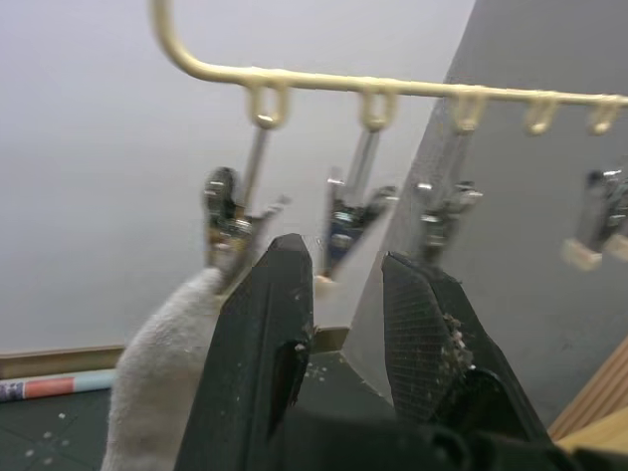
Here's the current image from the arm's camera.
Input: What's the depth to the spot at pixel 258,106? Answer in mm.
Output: 130 mm.
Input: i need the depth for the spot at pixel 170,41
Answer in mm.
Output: 122 mm.
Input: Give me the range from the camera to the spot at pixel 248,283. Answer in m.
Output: 0.077 m.
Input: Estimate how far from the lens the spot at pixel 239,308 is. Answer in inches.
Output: 2.8 in.
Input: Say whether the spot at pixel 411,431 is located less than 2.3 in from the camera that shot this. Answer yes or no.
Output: Yes.
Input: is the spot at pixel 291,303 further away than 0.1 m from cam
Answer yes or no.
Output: No.
